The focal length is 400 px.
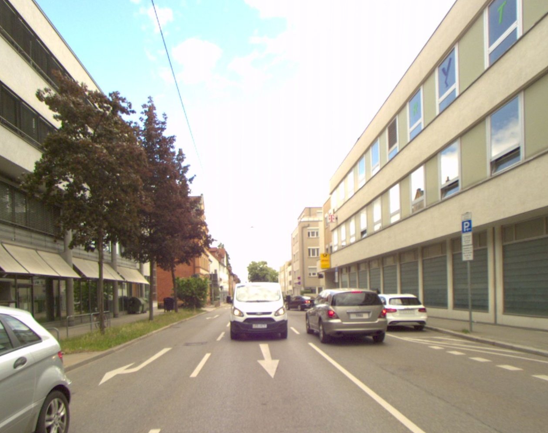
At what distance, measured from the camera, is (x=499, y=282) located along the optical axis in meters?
15.6

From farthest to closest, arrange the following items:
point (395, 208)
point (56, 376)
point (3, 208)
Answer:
point (395, 208) → point (3, 208) → point (56, 376)

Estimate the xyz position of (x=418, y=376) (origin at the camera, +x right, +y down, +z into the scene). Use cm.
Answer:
(280, 308, 733)

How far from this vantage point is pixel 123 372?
8.52 metres

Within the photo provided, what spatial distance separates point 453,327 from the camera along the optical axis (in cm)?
1572

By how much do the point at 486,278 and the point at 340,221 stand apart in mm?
23176

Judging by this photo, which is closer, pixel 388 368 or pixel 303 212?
pixel 388 368

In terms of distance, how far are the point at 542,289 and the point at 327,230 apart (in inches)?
1472

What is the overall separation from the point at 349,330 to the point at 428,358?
2.07m

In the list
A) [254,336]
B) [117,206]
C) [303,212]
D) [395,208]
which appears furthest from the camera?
[303,212]

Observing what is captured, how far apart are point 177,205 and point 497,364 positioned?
18.2 metres

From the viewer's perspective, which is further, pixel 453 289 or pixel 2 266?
pixel 453 289

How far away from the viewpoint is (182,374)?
8077mm

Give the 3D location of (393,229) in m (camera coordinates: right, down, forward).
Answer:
(7.28, 0.92, 24.85)

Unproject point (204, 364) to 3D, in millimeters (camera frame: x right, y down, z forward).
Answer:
(-1651, 3497, 8914)

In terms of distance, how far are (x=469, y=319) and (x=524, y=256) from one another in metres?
4.18

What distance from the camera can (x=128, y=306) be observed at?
108ft

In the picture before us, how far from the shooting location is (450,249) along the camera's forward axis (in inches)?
773

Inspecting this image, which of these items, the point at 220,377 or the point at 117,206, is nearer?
the point at 220,377

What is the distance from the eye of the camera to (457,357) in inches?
378

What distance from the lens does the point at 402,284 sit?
25.8 m

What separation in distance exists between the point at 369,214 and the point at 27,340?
28365 mm

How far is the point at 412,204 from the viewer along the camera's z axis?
22.6 metres
